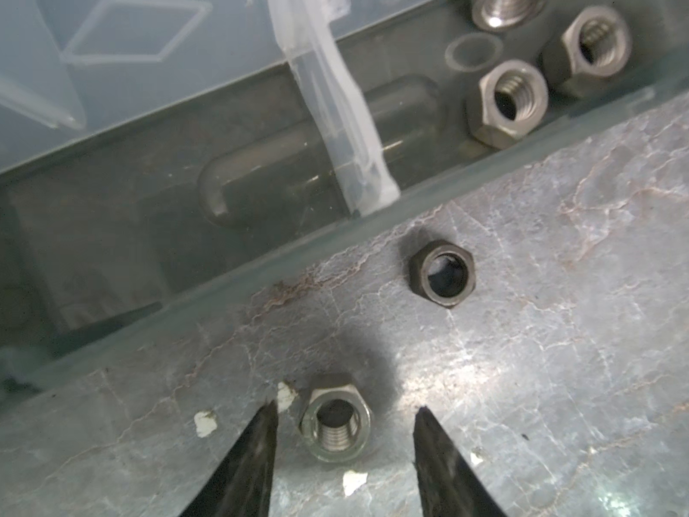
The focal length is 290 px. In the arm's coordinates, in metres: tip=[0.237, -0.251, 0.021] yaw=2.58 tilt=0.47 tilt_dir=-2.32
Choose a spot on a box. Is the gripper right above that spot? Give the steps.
Box: pixel (137, 223)
Spot straight below the gripper: (340, 408)
Gap right in the picture ≈ -0.072 m
Gap up in the picture ≈ 0.061 m
Picture right, in the arm's axes = (cos(yaw), sin(yaw)) = (cos(2.58), sin(2.58)) = (-0.846, 0.533)
Picture up, in the arm's axes = (-sin(yaw), cos(yaw)) = (-0.533, -0.846)
Move = gap right * picture right + gap up * picture up = -0.072 * (-0.846, 0.533) + 0.061 * (-0.533, -0.846) = (0.028, -0.090) m
New position = tip + move = (0.237, -0.251) + (0.028, -0.090) = (0.265, -0.341) m
Length of the move = sqrt(0.028^2 + (-0.090)^2) = 0.094 m
Lined up (within 0.02 m)? 0.094 >= 0.02, so no
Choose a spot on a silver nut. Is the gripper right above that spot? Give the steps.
Silver nut: pixel (336, 425)
Spot straight below the gripper: (340, 408)
Gap right in the picture ≈ -0.001 m
Gap up in the picture ≈ -0.009 m
Picture right, in the arm's axes = (cos(yaw), sin(yaw)) = (cos(2.58), sin(2.58)) = (-0.846, 0.533)
Picture up, in the arm's axes = (-sin(yaw), cos(yaw)) = (-0.533, -0.846)
Move = gap right * picture right + gap up * picture up = -0.001 * (-0.846, 0.533) + (-0.009) * (-0.533, -0.846) = (0.006, 0.007) m
New position = tip + move = (0.237, -0.251) + (0.006, 0.007) = (0.243, -0.244) m
Length of the move = sqrt(0.006^2 + 0.007^2) = 0.009 m
Lined up (within 0.02 m)? 0.009 < 0.02, so yes
